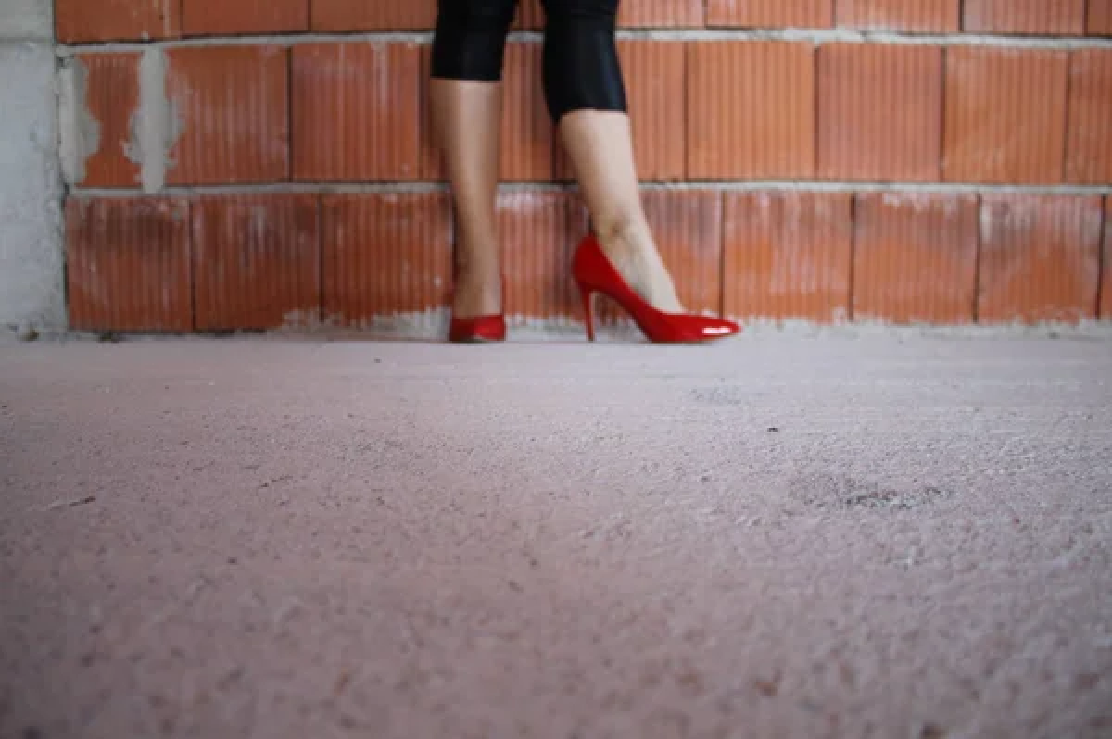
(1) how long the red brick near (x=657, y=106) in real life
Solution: 0.7 ft
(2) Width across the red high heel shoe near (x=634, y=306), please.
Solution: 0.3 ft
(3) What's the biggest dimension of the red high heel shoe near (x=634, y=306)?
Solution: 0.8 ft
